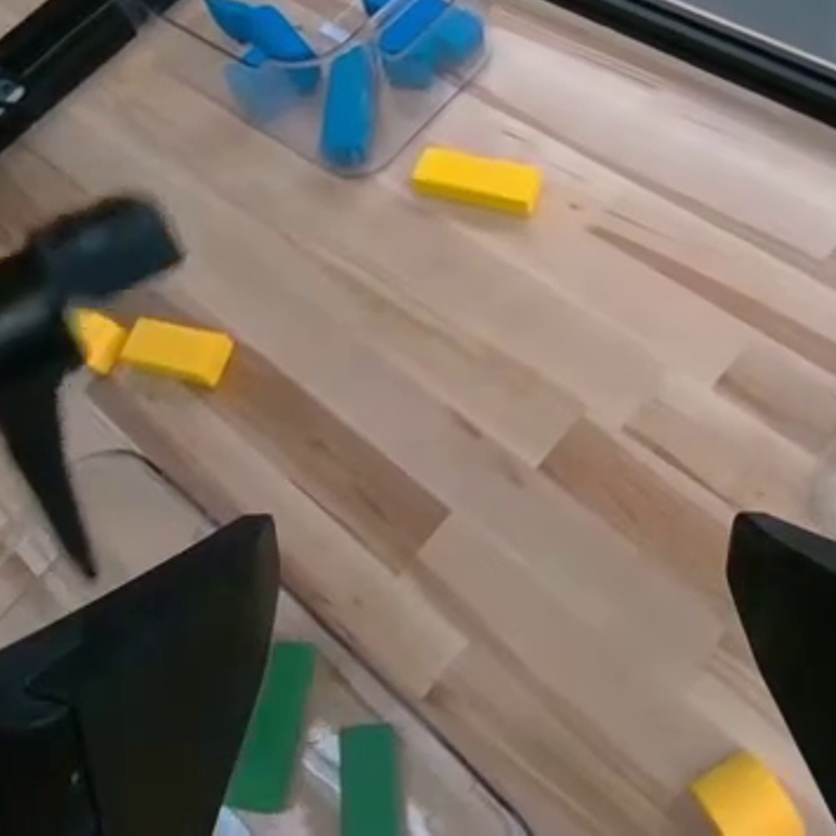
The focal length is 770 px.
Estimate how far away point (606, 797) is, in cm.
33.3
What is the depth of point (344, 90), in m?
0.50
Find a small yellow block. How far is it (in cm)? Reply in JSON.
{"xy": [476, 180], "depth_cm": 46.6}
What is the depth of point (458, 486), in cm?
40.3
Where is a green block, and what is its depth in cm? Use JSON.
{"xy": [370, 745], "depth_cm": 34.9}
